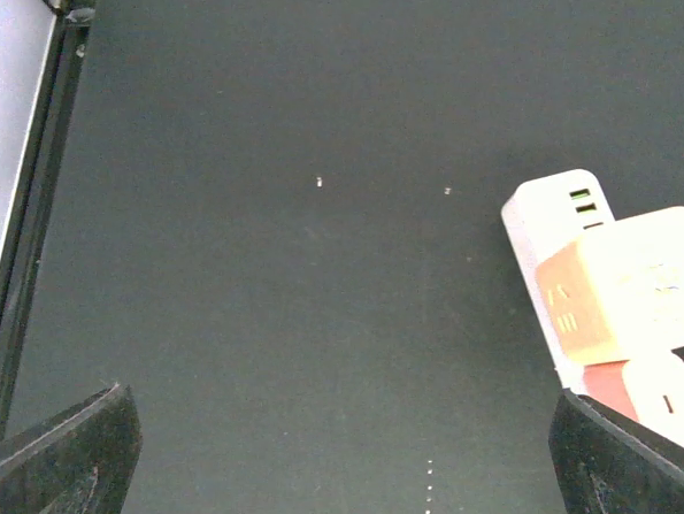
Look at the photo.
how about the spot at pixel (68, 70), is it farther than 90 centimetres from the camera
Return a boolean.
false

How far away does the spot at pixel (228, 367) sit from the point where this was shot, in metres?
0.279 metres

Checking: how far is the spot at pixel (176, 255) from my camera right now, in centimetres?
30.1 centimetres

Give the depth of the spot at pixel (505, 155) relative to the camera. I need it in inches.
12.0 inches

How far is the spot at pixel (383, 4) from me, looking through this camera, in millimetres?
345 millimetres

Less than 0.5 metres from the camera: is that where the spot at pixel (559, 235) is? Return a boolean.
true

